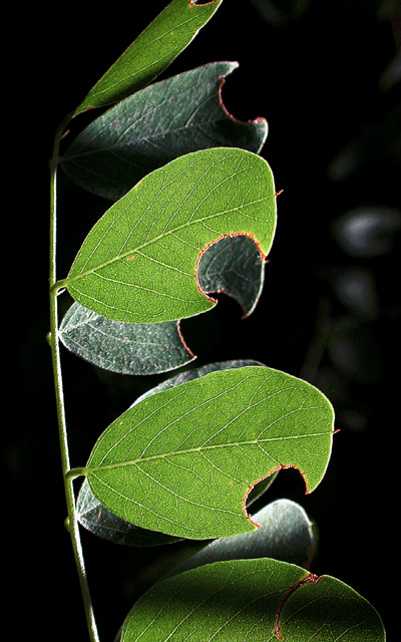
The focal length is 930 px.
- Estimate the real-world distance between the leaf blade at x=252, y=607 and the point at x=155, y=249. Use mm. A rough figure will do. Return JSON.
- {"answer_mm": 59}
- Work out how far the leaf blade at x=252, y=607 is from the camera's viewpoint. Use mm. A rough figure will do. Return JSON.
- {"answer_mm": 147}
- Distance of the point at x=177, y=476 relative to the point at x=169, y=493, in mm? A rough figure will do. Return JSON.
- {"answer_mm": 3}
